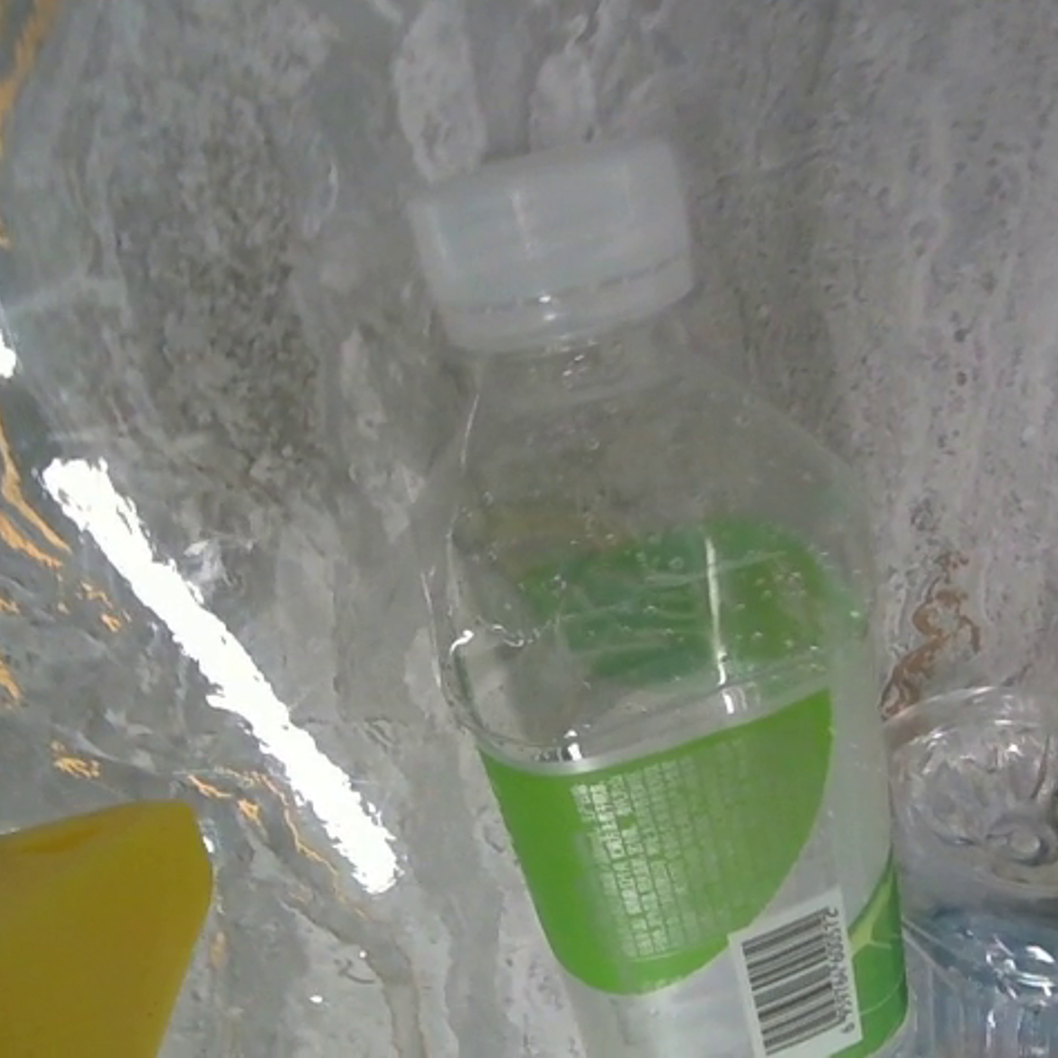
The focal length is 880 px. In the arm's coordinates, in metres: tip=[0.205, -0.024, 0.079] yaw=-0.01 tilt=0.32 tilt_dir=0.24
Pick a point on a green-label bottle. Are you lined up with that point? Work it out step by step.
Green-label bottle: at (665, 723)
Going straight down, the gripper lands at: (609, 779)
Error right in the image ≈ 0.007 m
Error up in the image ≈ 0.007 m
Image right, in the arm's axes = (cos(yaw), sin(yaw)) = (cos(-0.01), sin(-0.01)) = (1.000, -0.010)
Image up, in the arm's axes = (-sin(yaw), cos(yaw)) = (0.010, 1.000)
Move = error right · image right + error up · image up = 0.007 · (1.000, -0.010) + 0.007 · (0.010, 1.000) = (0.007, 0.007) m
Goal = tip + move = (0.205, -0.024) + (0.007, 0.007) = (0.212, -0.017) m
Distance to move = √(0.007² + 0.007²) = 0.010 m
Lined up (within 0.02 m)? 0.010 < 0.02, so yes
